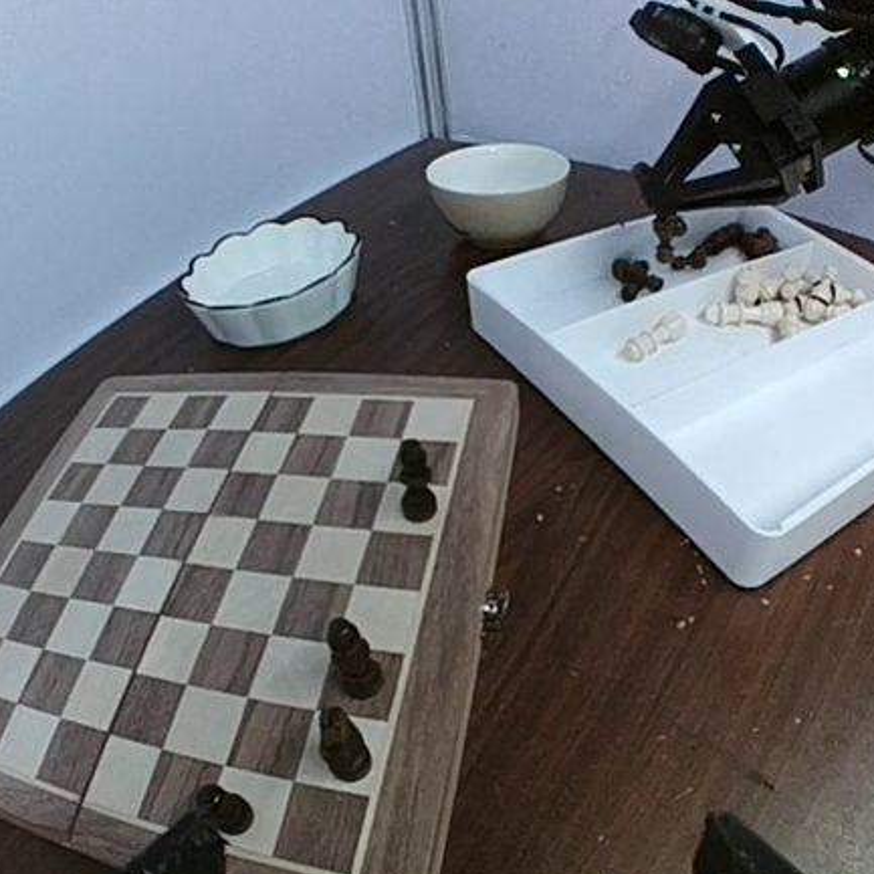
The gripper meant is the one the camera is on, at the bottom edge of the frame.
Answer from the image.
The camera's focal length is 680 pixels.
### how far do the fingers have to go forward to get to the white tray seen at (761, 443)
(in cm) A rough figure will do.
about 28 centimetres

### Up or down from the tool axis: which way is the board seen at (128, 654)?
down

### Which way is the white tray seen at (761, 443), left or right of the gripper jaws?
right

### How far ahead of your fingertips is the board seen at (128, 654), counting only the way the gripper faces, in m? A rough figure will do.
about 0.16 metres

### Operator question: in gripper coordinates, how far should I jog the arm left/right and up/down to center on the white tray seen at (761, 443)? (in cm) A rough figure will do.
17 centimetres to the right and 3 centimetres down

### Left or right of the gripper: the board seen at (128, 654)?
left

